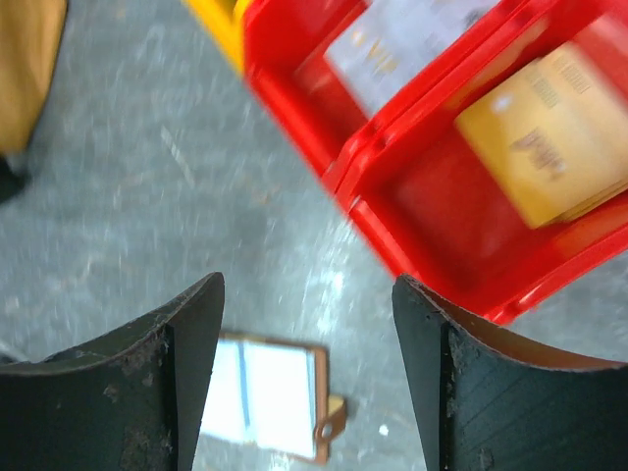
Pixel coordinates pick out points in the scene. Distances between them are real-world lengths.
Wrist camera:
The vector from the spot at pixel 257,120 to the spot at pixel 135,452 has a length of 298 mm.
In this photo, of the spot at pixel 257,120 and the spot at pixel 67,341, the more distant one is the spot at pixel 67,341.
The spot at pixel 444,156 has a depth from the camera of 273 mm.
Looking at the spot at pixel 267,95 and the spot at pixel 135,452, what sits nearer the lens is the spot at pixel 135,452.
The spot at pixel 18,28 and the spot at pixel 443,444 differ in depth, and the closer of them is the spot at pixel 443,444.
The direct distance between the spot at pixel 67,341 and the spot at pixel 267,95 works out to 398 mm.
